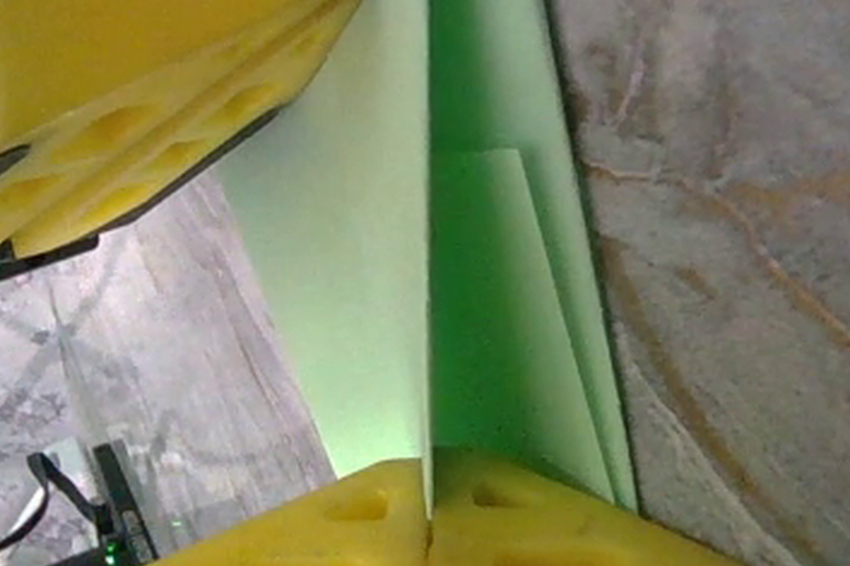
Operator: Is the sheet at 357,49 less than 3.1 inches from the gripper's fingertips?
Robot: yes
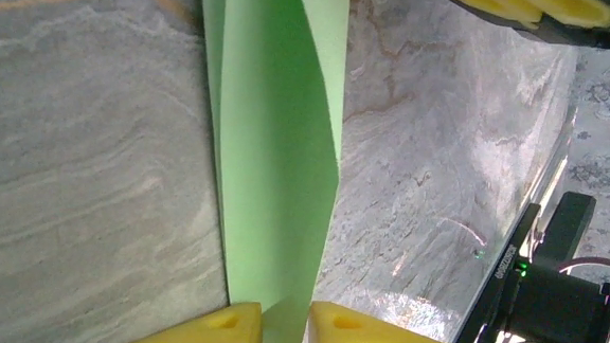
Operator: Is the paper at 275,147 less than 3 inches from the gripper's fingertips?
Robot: yes
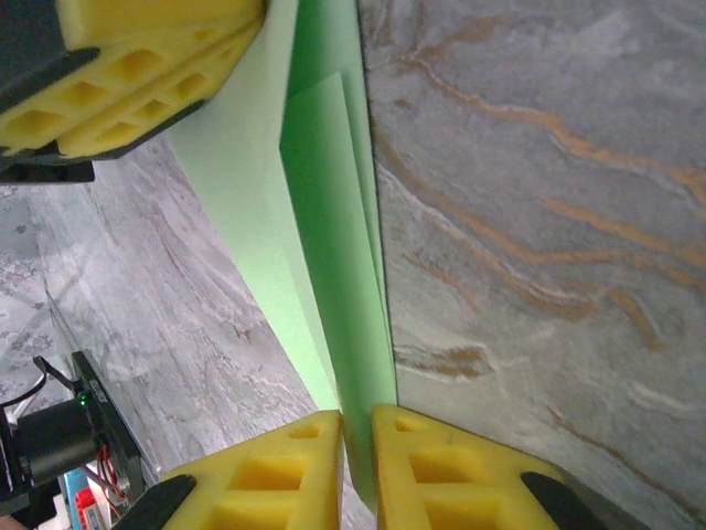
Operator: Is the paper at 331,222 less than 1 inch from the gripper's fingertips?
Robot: no
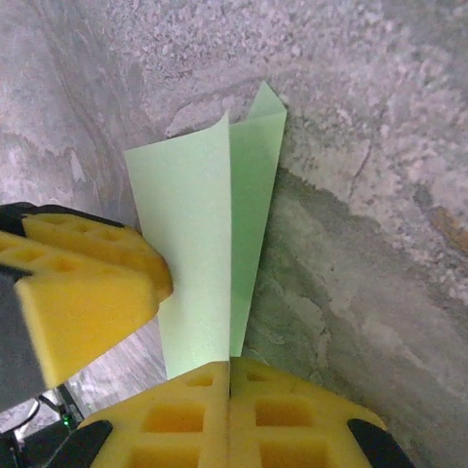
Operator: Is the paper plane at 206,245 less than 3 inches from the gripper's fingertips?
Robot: yes
